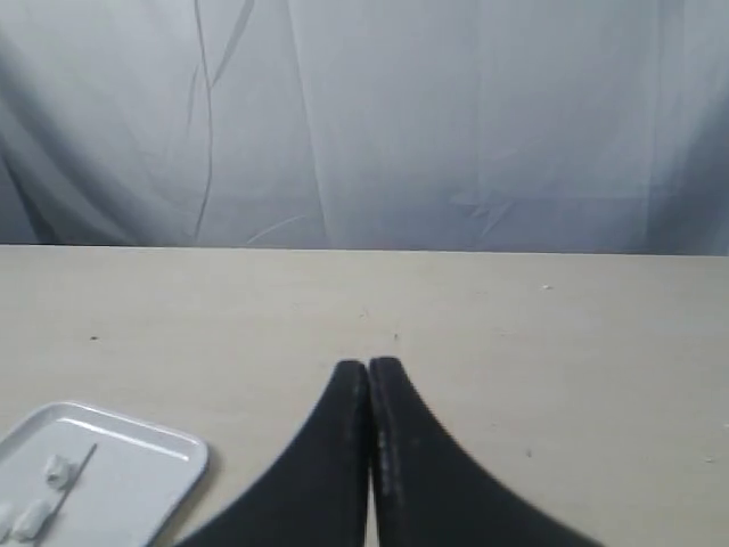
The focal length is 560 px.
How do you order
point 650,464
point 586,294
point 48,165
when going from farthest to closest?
point 48,165 → point 586,294 → point 650,464

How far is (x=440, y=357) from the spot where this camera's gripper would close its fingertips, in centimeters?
45.1

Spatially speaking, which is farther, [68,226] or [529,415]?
[68,226]

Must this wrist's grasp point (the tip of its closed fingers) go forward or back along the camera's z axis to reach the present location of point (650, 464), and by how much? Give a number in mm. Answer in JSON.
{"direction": "forward", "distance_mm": 314}

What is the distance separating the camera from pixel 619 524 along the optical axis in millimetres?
393

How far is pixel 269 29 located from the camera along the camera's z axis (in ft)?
2.523

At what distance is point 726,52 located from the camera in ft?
2.233

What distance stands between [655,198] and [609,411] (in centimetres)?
41.7

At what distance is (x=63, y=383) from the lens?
0.572 m

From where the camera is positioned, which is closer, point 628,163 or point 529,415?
point 529,415

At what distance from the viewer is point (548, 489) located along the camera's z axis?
0.421 meters

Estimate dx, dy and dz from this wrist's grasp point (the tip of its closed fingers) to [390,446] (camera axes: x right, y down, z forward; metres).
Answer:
(0.002, -0.005, -0.038)

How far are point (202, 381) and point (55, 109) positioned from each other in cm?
60.5

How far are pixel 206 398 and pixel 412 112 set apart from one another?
0.471 m

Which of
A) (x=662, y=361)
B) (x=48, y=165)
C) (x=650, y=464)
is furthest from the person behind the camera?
(x=48, y=165)

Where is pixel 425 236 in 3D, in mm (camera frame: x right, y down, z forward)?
(98, -22, 881)

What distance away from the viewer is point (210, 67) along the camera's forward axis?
81.6 centimetres

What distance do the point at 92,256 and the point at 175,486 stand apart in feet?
1.544

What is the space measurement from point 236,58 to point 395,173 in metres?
0.280

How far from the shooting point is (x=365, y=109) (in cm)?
80.0

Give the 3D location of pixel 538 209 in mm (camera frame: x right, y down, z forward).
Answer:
(256, -61, 823)

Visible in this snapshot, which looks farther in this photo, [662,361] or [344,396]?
[662,361]

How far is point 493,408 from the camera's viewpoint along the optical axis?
19.48 inches

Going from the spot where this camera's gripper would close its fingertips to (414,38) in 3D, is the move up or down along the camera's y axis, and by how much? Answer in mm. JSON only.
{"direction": "up", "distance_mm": 311}

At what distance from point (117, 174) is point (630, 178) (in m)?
0.800

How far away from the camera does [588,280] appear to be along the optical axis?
65.5cm

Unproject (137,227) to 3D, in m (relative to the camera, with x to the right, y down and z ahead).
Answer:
(-0.401, -0.041, 1.003)
